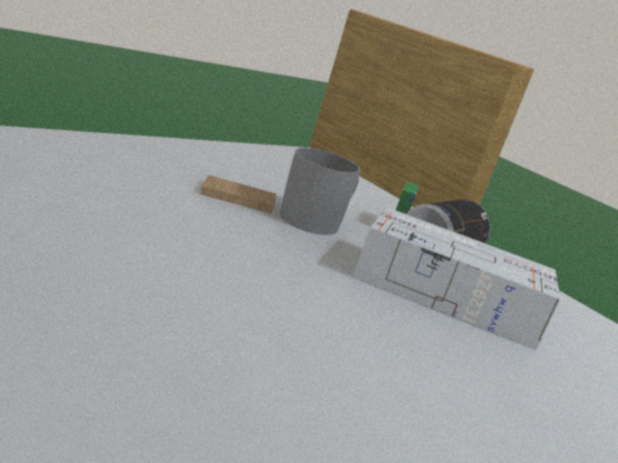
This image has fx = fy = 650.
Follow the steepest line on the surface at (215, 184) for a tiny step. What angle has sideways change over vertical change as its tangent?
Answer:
roughly 88°
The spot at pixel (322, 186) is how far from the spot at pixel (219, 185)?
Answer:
roughly 14.0 centimetres
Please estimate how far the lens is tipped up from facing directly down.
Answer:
roughly 70°
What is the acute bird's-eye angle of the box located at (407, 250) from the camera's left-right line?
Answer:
roughly 18°
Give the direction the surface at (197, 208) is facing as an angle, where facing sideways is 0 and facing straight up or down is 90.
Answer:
roughly 90°
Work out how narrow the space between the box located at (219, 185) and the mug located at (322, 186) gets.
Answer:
roughly 0.9 centimetres
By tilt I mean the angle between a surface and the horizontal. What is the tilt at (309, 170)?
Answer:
roughly 90°
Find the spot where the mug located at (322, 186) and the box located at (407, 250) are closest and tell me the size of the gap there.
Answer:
roughly 5.2 centimetres
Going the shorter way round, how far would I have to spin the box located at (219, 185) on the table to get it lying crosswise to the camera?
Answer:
roughly 1°
